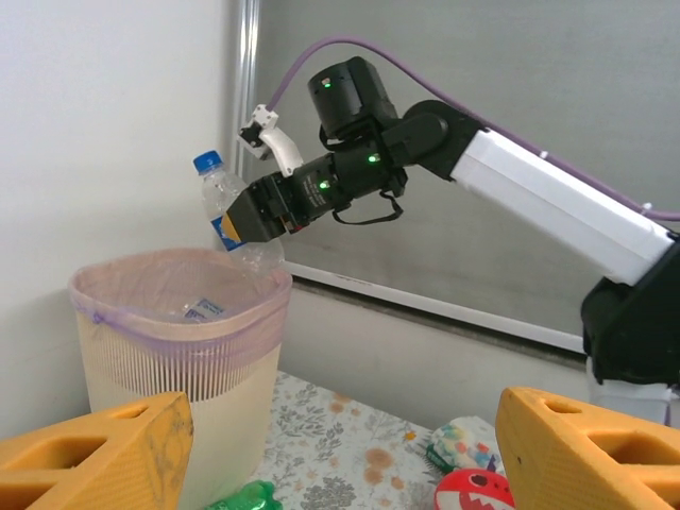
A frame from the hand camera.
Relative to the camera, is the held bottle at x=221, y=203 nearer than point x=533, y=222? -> No.
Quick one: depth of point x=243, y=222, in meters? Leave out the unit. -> 0.450
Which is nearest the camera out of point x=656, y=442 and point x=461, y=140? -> point x=656, y=442
